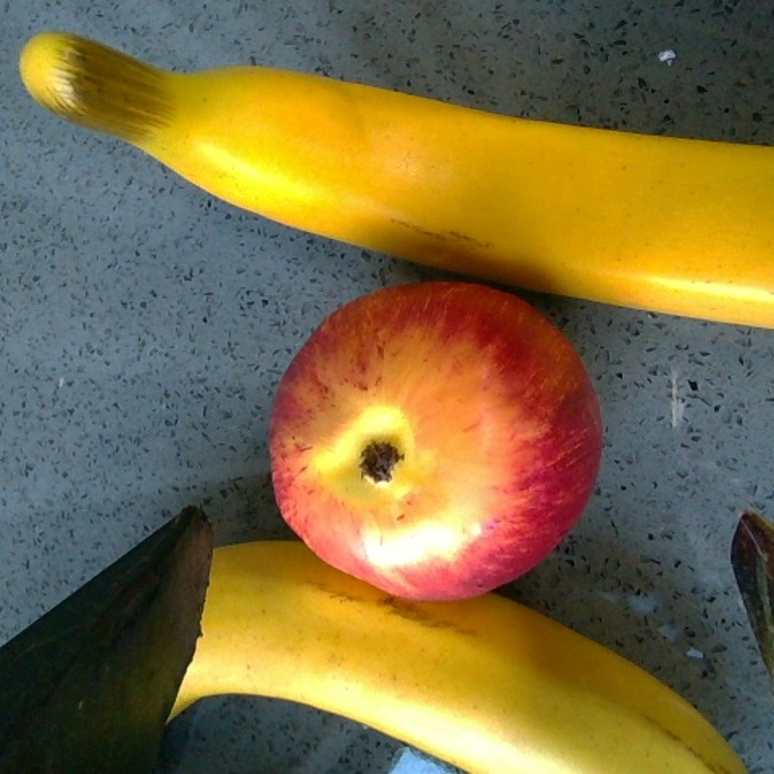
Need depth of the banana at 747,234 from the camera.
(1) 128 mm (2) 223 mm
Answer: (1)
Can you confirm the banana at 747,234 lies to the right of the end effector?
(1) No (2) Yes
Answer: (2)
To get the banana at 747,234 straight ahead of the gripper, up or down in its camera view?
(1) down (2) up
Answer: (2)
